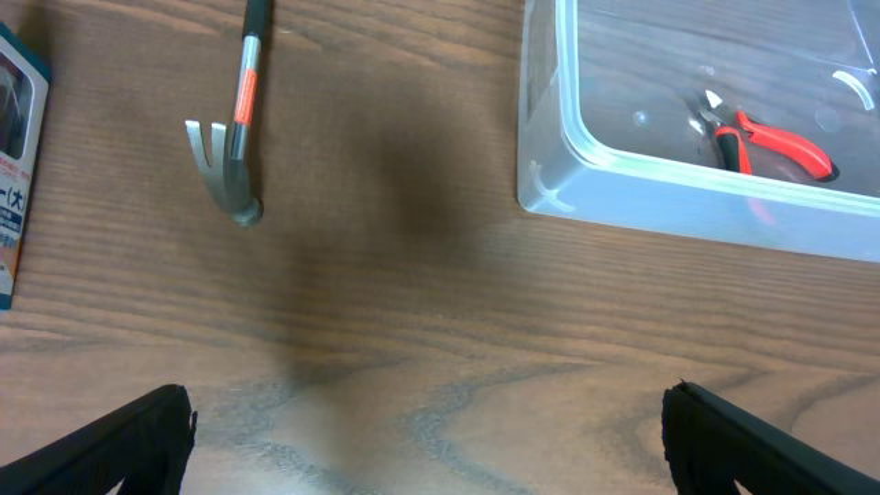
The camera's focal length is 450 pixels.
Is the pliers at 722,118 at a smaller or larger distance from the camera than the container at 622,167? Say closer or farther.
farther
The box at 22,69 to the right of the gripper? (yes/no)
No.
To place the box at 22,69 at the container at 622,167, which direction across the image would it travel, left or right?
right
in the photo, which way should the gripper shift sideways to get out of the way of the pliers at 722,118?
left
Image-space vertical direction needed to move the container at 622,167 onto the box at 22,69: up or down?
up
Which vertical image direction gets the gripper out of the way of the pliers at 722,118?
down
